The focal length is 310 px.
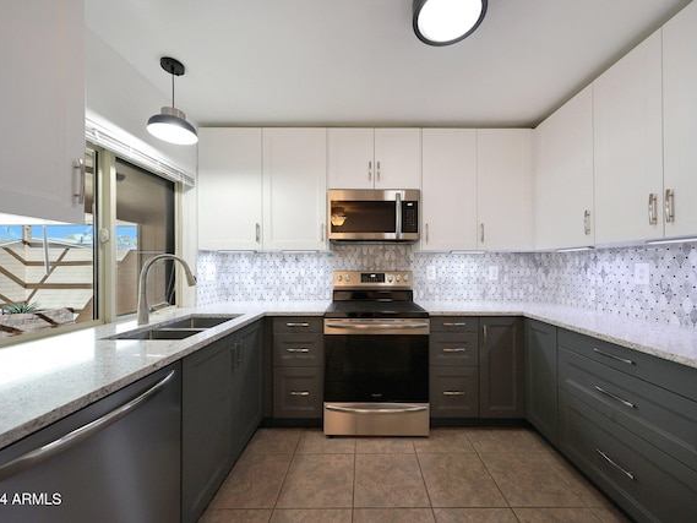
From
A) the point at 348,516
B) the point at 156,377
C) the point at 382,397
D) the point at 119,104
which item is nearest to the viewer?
the point at 156,377

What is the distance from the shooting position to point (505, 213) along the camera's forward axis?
2.50 meters

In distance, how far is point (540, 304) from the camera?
258cm

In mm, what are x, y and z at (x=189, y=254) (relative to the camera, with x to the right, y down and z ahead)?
(-1280, -60, 2588)

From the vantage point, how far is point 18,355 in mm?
1234

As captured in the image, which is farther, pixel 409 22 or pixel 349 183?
pixel 349 183

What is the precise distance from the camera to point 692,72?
3.93 ft

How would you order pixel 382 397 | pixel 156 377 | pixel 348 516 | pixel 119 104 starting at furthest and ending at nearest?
pixel 382 397 → pixel 119 104 → pixel 348 516 → pixel 156 377

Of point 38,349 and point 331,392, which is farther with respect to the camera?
point 331,392

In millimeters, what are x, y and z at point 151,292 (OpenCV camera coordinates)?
(-1415, 221, 2324)

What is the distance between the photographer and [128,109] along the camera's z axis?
5.97ft

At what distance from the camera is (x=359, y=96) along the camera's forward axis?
7.06 feet

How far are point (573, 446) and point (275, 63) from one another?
2.75m

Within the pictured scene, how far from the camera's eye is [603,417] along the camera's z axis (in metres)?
1.44

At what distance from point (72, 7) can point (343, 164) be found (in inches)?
67.1

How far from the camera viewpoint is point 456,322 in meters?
2.22

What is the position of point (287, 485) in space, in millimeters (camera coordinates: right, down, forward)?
(-327, 1216, 1704)

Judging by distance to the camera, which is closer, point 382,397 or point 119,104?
point 119,104

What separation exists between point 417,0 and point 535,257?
2329 mm

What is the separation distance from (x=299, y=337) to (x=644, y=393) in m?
1.90

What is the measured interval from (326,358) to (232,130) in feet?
6.44

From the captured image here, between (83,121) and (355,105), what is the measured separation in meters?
1.65

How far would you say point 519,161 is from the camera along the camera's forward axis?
248cm
